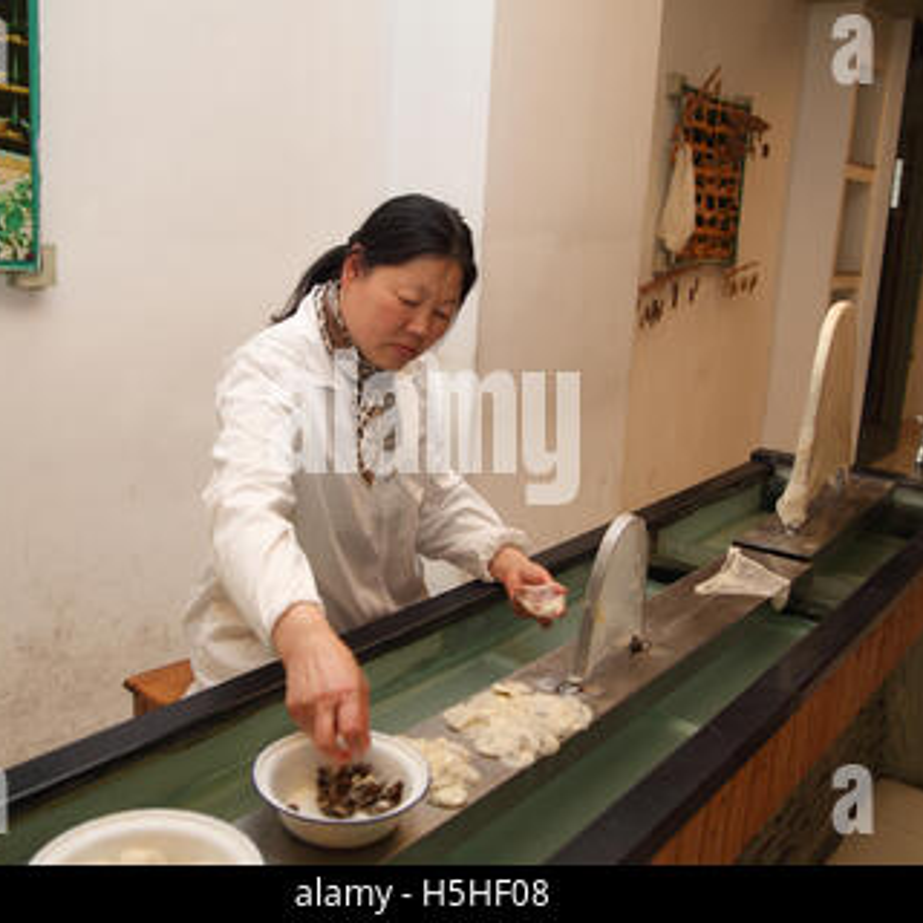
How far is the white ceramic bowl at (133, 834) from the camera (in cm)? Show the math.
Endpoints: (28, 860), (265, 860)
Actual size ≈ 26.0 cm
Size in the image = 265 − 28 = 237 px
Focal length ≈ 1000 px
Depth = focal length × actual size / size in the image = 1000 × 26.0 / 237 = 109.7 cm
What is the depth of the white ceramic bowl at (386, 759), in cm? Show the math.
Endpoints: (254, 789), (429, 783)
Actual size ≈ 22.1 cm
Size in the image = √((429 − 254)² + (789 − 783)²) = 175 px
Depth = focal length × actual size / size in the image = 1000 × 22.1 / 175 = 126.3 cm
